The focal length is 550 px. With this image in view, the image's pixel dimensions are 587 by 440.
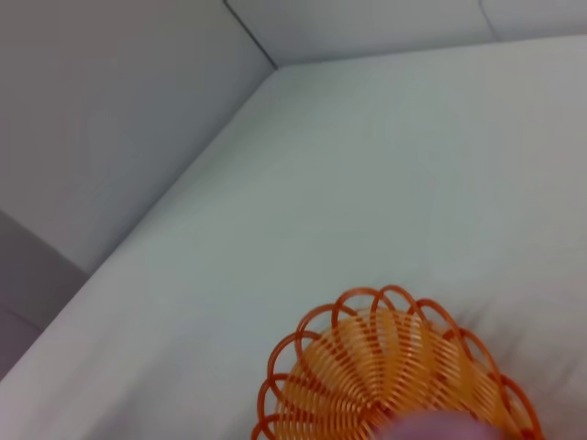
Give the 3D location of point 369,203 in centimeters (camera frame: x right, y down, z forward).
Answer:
(5.9, -1.5, 46.8)

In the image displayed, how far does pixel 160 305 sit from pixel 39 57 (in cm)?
36.9

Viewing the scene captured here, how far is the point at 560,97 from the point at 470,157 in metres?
0.073

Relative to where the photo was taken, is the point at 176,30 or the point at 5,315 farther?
the point at 5,315

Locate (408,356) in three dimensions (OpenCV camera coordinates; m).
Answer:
(0.060, 0.074, 0.305)

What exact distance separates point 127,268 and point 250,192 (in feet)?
0.673

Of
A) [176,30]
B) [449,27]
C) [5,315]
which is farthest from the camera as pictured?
[5,315]

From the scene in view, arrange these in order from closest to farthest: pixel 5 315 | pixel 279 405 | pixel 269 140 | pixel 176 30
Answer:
1. pixel 279 405
2. pixel 269 140
3. pixel 176 30
4. pixel 5 315

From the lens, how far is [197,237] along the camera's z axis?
2.086 feet

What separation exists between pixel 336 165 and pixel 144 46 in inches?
15.23

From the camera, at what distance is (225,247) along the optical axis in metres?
0.578

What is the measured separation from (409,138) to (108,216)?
472 mm

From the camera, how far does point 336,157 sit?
555 mm

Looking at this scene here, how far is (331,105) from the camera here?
63.9 cm

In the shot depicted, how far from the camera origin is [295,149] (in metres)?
0.624

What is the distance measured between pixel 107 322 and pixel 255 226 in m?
0.218

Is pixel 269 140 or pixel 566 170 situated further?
pixel 269 140

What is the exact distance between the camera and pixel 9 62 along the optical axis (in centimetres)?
69.2

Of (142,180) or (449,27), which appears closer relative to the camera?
(449,27)

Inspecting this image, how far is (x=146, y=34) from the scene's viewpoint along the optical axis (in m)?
0.771

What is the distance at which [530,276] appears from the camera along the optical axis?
0.321m

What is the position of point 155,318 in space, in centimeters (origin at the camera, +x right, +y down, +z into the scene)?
(-14.8, 10.0, 57.2)

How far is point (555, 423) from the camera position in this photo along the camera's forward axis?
0.852 feet
